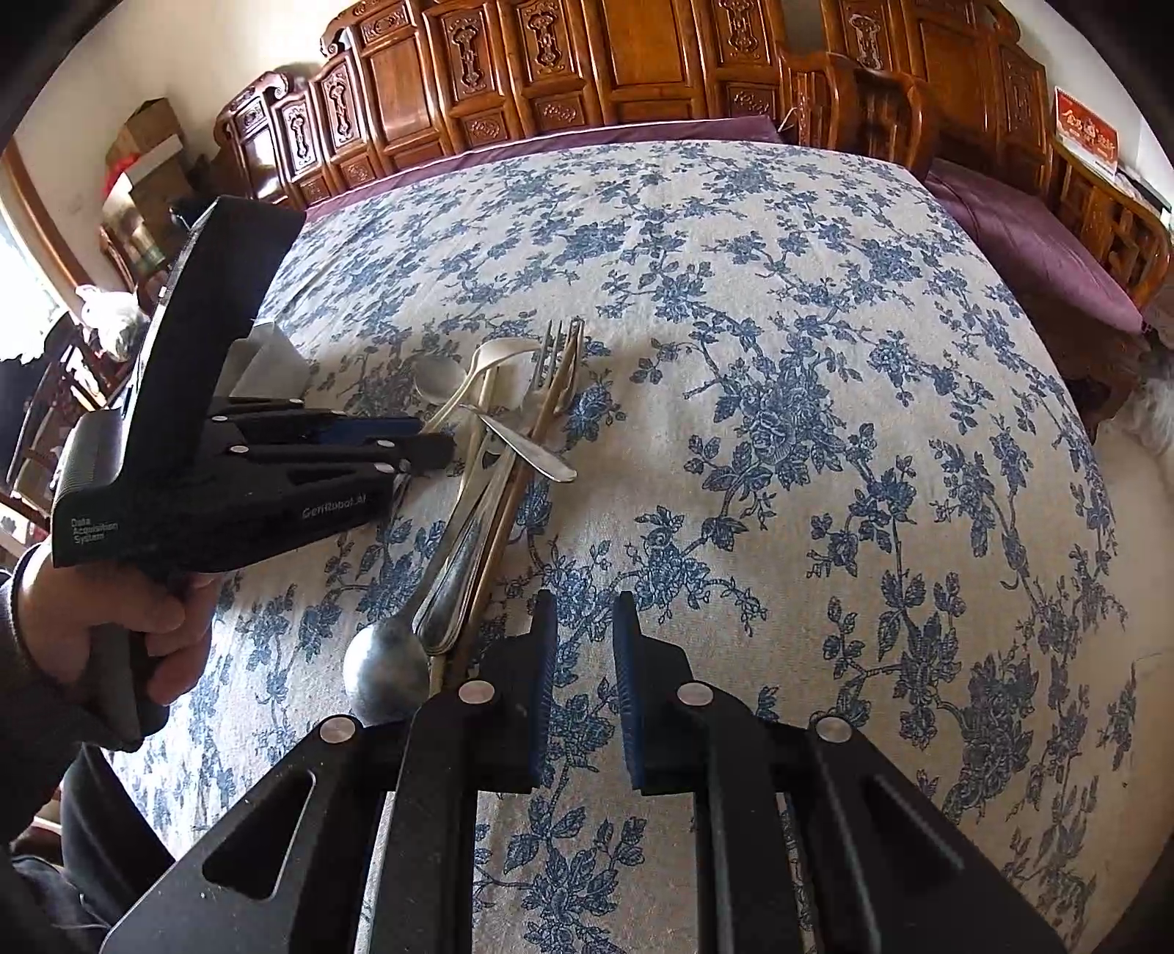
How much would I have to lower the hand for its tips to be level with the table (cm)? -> The tips are 3.8 cm up.
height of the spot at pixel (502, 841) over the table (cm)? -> It's 0.0 cm up.
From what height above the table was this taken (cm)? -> The camera is at 16.5 cm.
